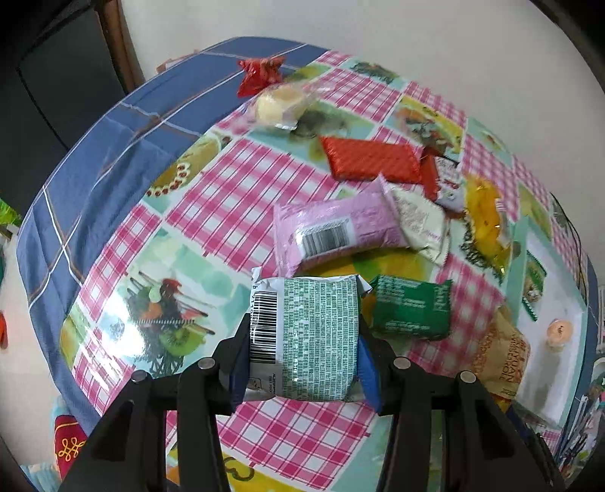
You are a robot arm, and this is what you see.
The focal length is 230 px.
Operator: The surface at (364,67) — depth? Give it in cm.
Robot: Approximately 30.0 cm.
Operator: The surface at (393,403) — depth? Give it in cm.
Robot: Approximately 6.1 cm.
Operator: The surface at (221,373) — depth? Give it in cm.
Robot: Approximately 6.9 cm.
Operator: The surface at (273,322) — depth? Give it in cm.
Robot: Approximately 9.7 cm.
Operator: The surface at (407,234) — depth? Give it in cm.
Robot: Approximately 18.0 cm.
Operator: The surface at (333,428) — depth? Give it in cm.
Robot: Approximately 13.7 cm.
